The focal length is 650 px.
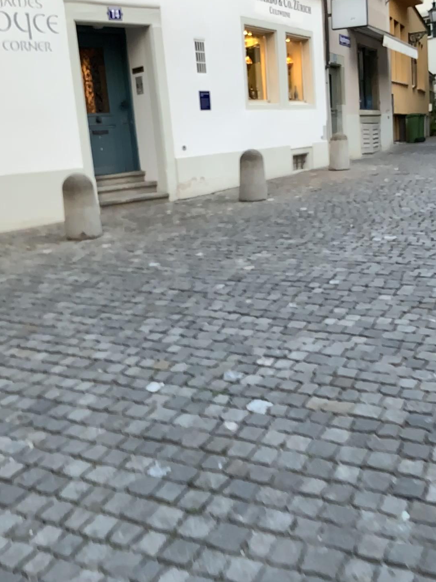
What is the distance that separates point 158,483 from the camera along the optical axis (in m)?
2.34

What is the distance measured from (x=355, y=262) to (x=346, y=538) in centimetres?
318

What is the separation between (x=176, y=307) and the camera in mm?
4209

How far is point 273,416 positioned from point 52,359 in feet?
4.64

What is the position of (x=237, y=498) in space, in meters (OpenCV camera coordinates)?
(0.07, 0.70, 2.22)

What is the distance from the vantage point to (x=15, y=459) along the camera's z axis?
8.42 feet

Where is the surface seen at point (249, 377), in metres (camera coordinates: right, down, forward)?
(0.15, 0.41, 3.14)

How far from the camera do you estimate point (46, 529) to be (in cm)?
214

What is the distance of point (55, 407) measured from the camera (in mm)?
2981

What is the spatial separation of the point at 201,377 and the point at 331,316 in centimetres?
105

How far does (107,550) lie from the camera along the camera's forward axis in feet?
6.62

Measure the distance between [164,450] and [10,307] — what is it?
2382 millimetres

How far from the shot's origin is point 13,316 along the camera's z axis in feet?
14.2

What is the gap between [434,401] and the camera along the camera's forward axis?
2.75 metres

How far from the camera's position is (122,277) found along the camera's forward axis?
4968mm

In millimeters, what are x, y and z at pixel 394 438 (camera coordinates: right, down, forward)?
(675, 560, 2497)
